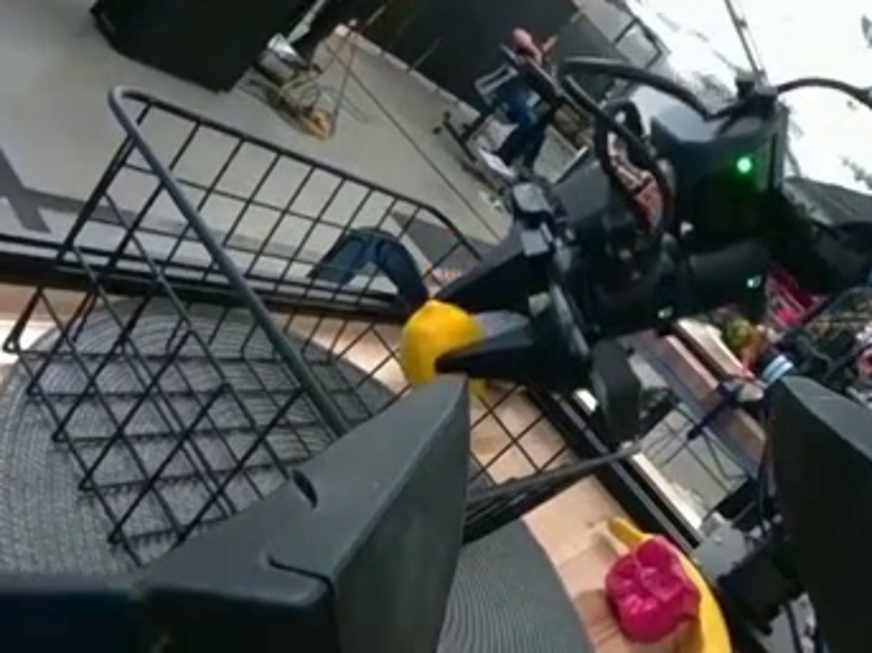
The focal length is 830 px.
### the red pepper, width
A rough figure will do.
0.06 m.

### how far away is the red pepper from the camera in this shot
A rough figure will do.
0.59 m.

